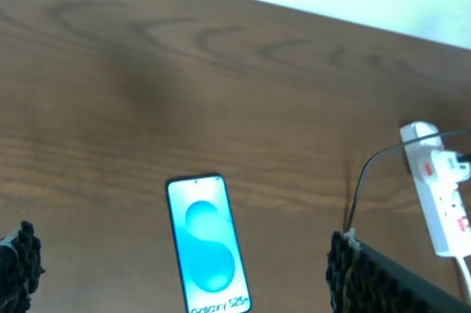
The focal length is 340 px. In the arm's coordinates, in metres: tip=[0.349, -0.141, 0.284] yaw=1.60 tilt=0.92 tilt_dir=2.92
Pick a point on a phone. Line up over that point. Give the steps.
Phone: pixel (216, 287)
Going straight down, the gripper lands at: (96, 276)
Gap right in the image ≈ 0.130 m
Gap up in the image ≈ -0.009 m
Image right, in the arm's axes = (cos(yaw), sin(yaw)) = (cos(1.60), sin(1.60)) = (-0.029, 1.000)
Image up, in the arm's axes = (-sin(yaw), cos(yaw)) = (-1.000, -0.029)
Move = gap right * image right + gap up * image up = 0.130 * (-0.029, 1.000) + (-0.009) * (-1.000, -0.029) = (0.005, 0.130) m
New position = tip + move = (0.349, -0.141) + (0.005, 0.130) = (0.354, -0.011) m
Length of the move = sqrt(0.005^2 + 0.130^2) = 0.130 m
Lined up to begin with (within 0.02 m)? 0.130 >= 0.02, so no
